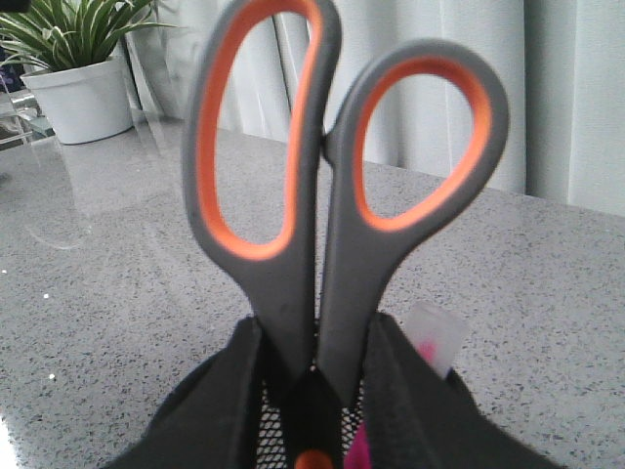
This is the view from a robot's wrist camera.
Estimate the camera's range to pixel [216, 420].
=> 73 millimetres
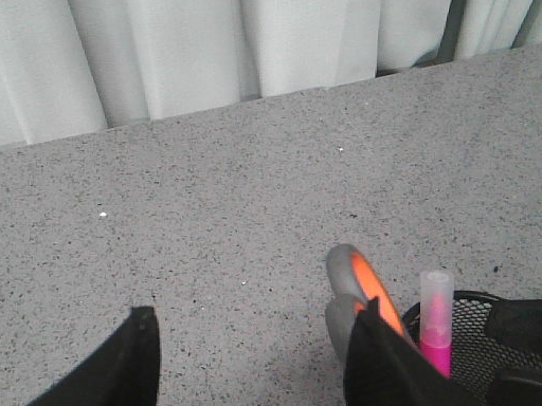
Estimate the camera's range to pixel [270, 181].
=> 444 millimetres
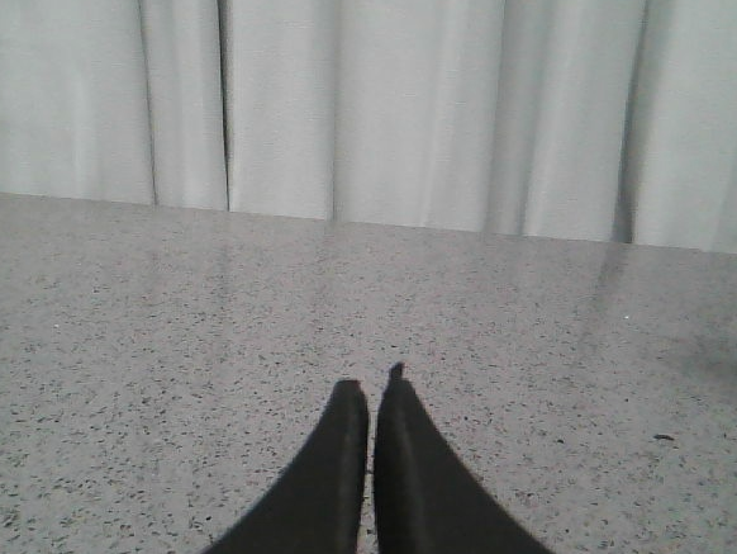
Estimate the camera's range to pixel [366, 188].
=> 634 millimetres
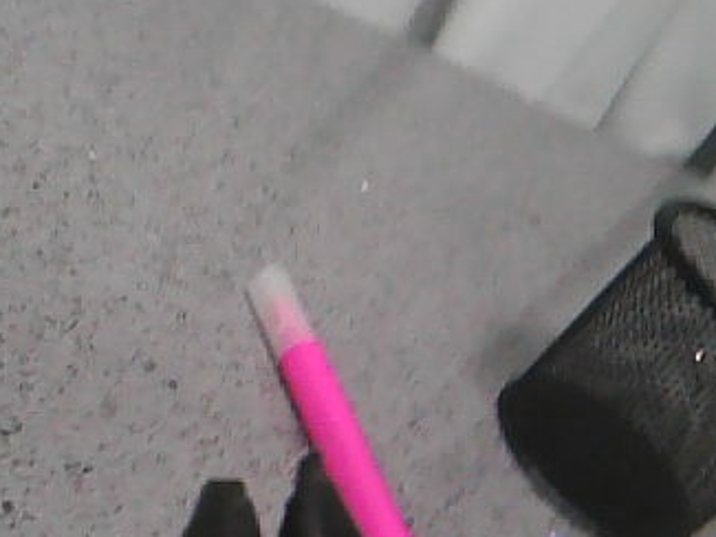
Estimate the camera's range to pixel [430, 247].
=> 469 millimetres
